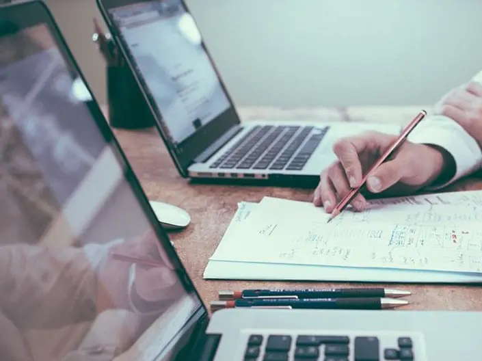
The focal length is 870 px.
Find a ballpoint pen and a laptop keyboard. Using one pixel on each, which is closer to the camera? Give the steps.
Ballpoint pen: at (311, 303), depth ≈ 63.2 cm
Laptop keyboard: at (273, 148), depth ≈ 93.8 cm
Comparison: 63.2 < 93.8
Closer to the camera: ballpoint pen
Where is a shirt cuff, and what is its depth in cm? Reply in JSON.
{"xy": [449, 143], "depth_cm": 87.0}
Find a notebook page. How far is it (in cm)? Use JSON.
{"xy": [426, 199], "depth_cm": 81.6}
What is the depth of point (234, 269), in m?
0.69
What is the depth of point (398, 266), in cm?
68.2
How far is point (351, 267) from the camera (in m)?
0.68
